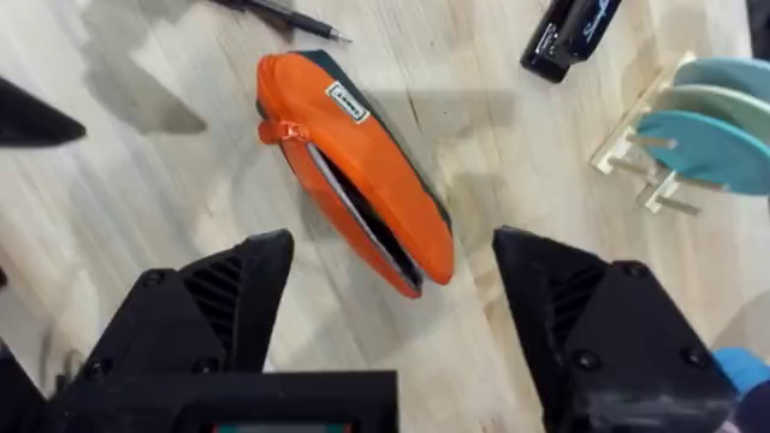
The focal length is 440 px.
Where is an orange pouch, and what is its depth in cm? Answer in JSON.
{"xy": [367, 188], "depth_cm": 31.5}
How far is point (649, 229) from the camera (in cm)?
45.2
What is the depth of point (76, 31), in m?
0.357
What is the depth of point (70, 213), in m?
0.395
